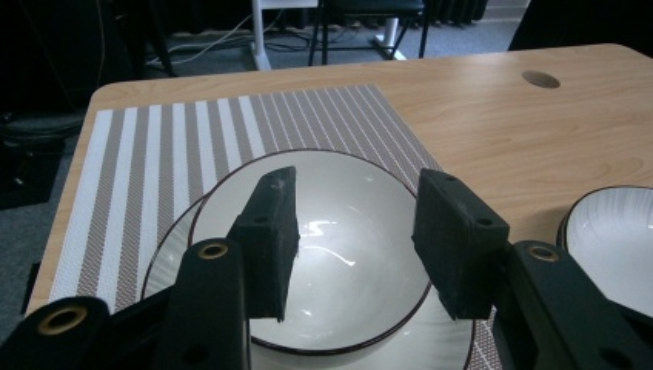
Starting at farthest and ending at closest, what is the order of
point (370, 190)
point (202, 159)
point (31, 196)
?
point (31, 196), point (202, 159), point (370, 190)

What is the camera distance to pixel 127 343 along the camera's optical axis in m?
0.06

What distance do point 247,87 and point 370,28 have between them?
78.59 inches

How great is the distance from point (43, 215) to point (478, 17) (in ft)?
8.53

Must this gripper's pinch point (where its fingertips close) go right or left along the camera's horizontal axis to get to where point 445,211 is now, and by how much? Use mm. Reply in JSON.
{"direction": "right", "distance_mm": 20}

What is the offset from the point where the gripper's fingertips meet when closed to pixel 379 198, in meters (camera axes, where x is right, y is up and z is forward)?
(0.020, 0.001, 0.077)

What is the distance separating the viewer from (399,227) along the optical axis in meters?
0.18

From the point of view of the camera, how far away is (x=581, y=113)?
397 millimetres

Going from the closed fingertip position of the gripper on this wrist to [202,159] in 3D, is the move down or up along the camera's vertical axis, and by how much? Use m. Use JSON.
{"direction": "up", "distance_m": 0.031}

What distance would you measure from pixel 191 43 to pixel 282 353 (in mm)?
2009

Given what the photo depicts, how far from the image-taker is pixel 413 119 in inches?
14.24

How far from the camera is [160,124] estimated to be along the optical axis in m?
0.33

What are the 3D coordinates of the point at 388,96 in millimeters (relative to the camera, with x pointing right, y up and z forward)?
(73, 105, 392)

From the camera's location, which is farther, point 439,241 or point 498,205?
point 498,205

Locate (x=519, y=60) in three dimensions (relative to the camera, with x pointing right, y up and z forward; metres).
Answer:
(0.286, 0.185, 0.491)

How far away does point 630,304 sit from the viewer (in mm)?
210

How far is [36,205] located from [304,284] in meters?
1.19

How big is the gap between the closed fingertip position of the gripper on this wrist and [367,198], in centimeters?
8.2

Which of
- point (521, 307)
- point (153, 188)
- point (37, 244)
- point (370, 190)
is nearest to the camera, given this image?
point (521, 307)

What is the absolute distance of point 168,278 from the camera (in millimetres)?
190

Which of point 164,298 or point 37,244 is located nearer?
point 164,298

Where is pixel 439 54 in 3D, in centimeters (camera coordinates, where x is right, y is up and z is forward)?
(65.8, 76.3, 193.8)

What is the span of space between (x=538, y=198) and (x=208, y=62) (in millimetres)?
1742

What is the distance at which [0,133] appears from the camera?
1.10m

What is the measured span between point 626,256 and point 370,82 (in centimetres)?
29.7

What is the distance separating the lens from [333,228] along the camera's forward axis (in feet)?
0.69

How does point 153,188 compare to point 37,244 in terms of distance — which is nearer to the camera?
point 153,188
